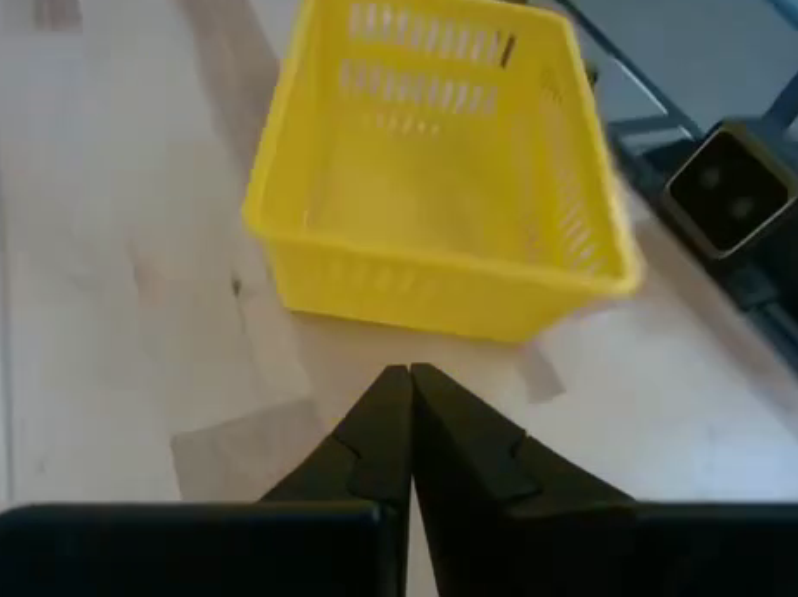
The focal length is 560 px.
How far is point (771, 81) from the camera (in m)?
2.15
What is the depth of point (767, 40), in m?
2.30
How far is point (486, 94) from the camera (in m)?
0.27
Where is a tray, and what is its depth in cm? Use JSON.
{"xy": [429, 168], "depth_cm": 26.0}
